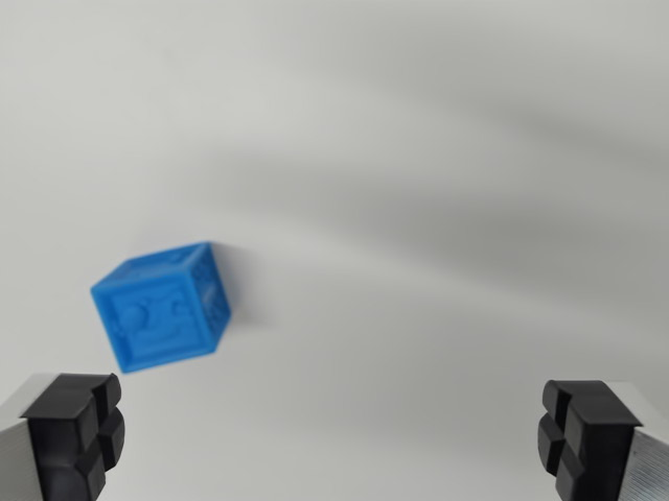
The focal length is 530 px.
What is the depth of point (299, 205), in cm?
32.6
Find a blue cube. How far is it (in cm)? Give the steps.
Position in the image: (163, 308)
Opposite edges: (103, 322), (224, 292)
Size in pixels = √((224 − 103)² + (322 − 292)²) = 125 px
Real size ≈ 7.1 cm
Depth = focal length × real size / size in pixels = 530 × 7.1 / 125 = 30.1 cm
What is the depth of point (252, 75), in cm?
30.4
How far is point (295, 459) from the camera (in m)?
0.375
